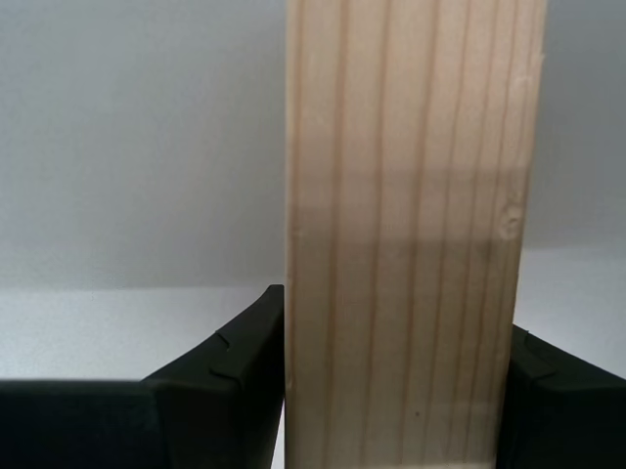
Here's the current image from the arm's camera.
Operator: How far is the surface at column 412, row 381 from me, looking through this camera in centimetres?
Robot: The surface at column 412, row 381 sits about 6.7 centimetres away.
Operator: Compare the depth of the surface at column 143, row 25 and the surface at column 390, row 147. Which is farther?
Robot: The surface at column 143, row 25, I'd say.
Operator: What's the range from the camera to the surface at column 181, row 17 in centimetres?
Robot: 11.4 centimetres.
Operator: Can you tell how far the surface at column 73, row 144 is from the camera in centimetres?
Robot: Its depth is about 11.8 centimetres.
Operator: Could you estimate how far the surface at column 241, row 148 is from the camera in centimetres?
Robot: I'd estimate 12.2 centimetres.
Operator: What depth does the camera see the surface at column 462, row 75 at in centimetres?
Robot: It's 6.1 centimetres away.
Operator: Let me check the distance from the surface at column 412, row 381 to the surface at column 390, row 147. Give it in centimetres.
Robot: That's roughly 4.0 centimetres.
